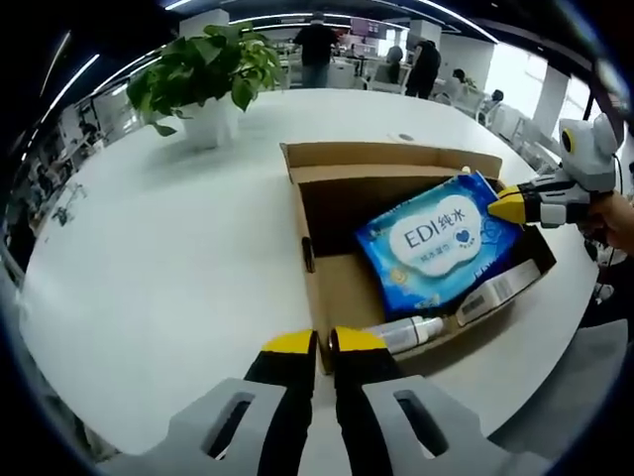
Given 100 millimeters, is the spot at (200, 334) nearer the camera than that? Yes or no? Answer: No
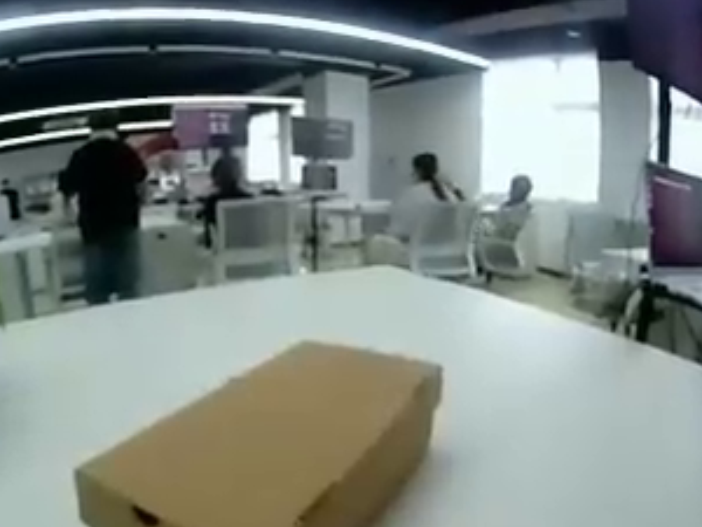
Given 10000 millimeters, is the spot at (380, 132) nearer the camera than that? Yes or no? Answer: Yes
